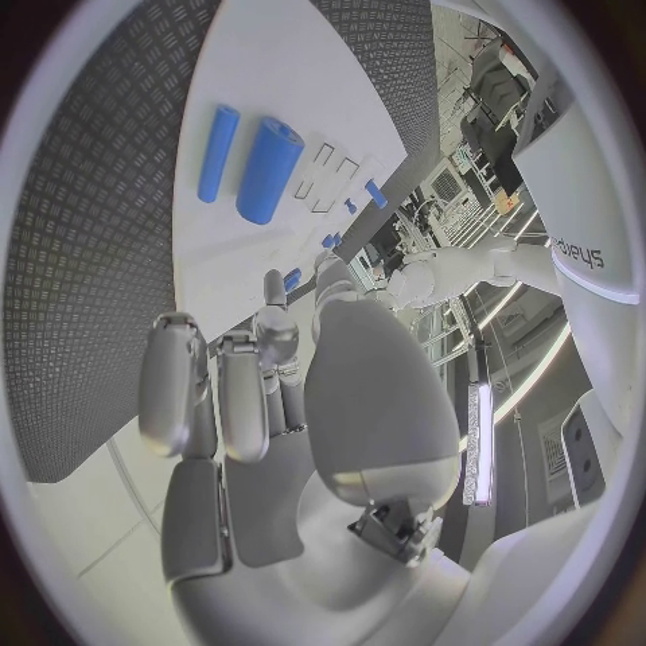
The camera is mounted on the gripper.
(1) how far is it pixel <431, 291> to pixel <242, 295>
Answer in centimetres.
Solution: 42.3 cm
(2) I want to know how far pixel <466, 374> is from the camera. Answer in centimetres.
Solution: 227.2 cm
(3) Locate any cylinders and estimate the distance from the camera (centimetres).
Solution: <268, 170>, 10.1 cm
